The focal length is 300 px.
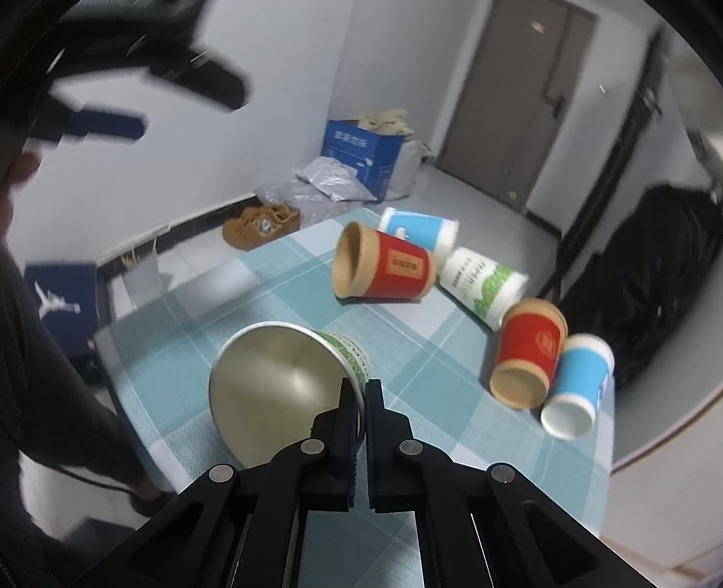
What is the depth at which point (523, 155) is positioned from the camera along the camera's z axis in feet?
6.132

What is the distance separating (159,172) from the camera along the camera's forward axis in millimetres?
697

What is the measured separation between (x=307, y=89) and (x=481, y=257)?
108.1 cm

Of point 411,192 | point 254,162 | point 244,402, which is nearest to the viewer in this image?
point 244,402

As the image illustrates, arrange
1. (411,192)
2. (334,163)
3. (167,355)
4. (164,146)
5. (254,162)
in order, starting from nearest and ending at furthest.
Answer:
(167,355), (164,146), (254,162), (334,163), (411,192)

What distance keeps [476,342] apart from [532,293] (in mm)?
1154

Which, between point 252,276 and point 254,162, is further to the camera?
point 254,162

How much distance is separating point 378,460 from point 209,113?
1012 millimetres

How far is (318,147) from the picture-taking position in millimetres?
1238

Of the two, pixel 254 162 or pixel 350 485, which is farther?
pixel 254 162

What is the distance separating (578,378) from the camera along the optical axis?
19.3cm

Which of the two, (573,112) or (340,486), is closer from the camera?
(340,486)

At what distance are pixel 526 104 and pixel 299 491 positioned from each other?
8.268 ft

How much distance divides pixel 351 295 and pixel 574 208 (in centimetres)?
234.2

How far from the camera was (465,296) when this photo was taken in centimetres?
28.7

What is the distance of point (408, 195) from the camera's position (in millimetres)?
1595

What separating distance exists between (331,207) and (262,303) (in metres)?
0.861

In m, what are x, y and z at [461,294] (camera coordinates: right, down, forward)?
(0.102, 0.000, 0.290)

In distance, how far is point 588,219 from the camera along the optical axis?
0.719 metres

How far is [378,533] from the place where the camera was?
5.07 inches

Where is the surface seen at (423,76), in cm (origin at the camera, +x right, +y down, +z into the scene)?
(40.1, -143.0, 152.3)

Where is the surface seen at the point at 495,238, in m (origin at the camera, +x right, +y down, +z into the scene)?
(0.753, -0.316, 1.527)

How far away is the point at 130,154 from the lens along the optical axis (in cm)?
57.3
